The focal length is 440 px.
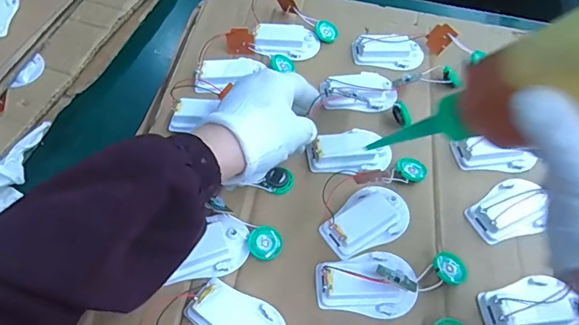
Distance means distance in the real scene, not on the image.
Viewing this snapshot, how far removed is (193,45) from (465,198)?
1.082ft

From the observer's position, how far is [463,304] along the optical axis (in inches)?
13.69

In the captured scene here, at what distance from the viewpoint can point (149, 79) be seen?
543 mm

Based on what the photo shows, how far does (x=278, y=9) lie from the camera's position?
53.9 cm

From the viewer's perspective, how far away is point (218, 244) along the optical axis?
0.36 meters

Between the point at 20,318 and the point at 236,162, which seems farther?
the point at 236,162

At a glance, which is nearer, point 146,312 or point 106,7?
point 146,312

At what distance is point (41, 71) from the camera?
484mm

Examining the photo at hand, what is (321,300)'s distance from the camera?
0.34 meters

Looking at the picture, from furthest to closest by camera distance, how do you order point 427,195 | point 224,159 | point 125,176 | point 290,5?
point 290,5, point 427,195, point 224,159, point 125,176

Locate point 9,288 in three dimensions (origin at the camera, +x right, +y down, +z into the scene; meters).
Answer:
(-0.133, 0.060, 0.208)

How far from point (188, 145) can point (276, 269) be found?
0.14 metres

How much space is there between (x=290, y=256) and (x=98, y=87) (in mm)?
318

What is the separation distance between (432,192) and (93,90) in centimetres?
39.4

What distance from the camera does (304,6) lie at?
0.60m

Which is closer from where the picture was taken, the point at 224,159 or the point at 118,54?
the point at 224,159

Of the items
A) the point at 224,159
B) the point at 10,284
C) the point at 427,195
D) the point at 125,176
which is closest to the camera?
the point at 10,284

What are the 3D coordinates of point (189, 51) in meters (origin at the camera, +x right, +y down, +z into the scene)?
(-0.111, -0.124, 0.487)

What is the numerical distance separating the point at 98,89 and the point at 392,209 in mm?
365

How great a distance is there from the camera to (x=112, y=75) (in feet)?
1.74

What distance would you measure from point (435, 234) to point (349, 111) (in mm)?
155

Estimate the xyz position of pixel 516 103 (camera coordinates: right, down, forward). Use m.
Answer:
(0.110, -0.029, 0.211)

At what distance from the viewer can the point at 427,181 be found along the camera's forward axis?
1.343 feet
